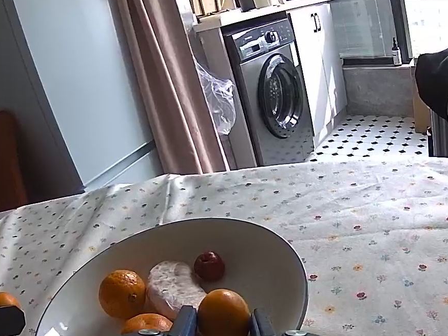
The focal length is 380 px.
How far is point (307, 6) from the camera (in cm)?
202.6
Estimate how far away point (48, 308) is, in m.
0.288
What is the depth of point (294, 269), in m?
0.263
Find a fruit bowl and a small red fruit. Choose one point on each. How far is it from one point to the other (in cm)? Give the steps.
Fruit bowl: pixel (265, 269), depth ≈ 29.1 cm
Small red fruit: pixel (210, 269), depth ≈ 31.4 cm
Difference in the image plane ≈ 4.2 cm
Depth difference = 31.4 − 29.1 = 2.3 cm
Total distance = √(difference in the image plane² + depth difference²) = √(4.2² + 2.3²) = 4.8 cm
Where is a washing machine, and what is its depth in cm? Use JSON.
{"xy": [261, 53], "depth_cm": 169.7}
